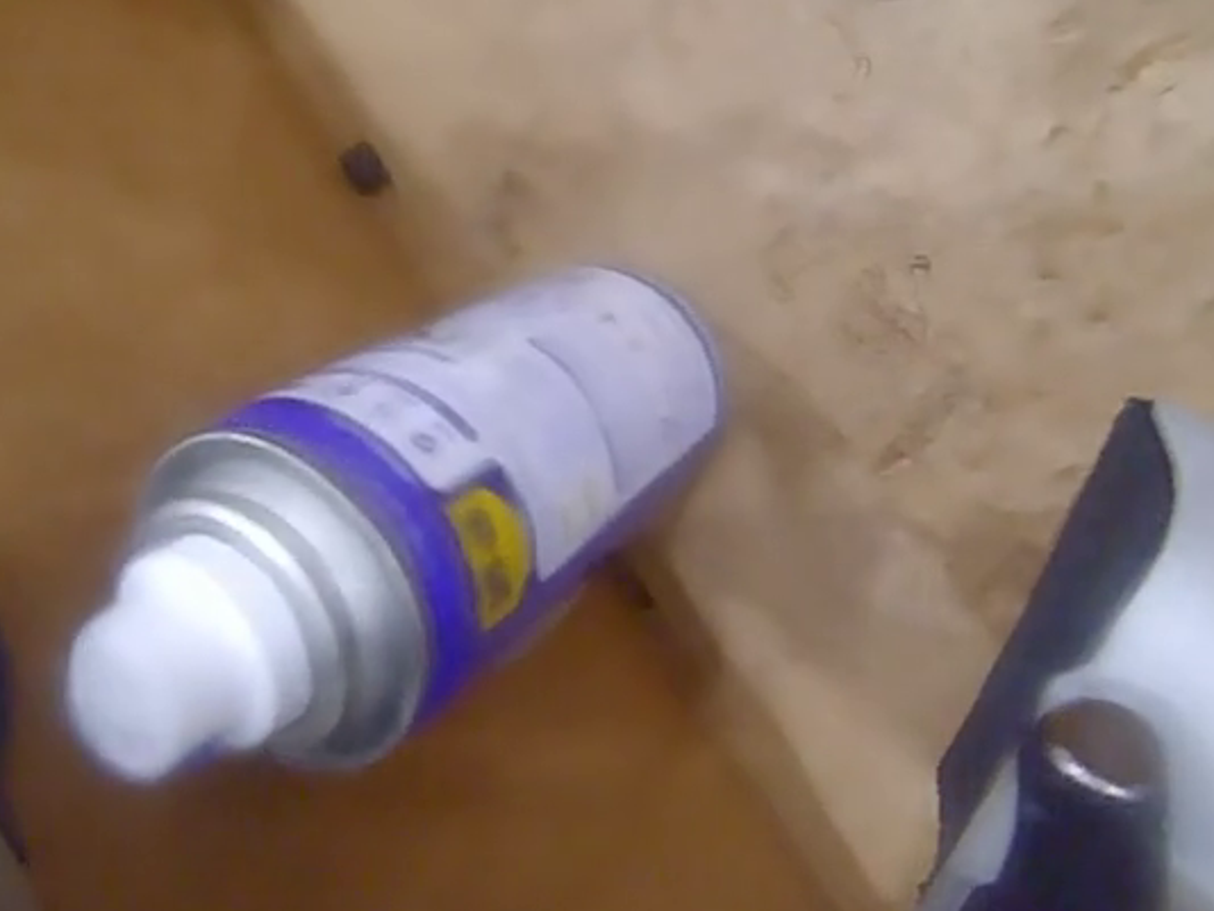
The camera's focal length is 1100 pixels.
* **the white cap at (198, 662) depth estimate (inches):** 4
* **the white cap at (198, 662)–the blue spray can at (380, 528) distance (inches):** 1
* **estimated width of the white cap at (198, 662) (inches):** 1
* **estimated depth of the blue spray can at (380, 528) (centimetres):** 11
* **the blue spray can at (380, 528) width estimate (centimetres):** 4
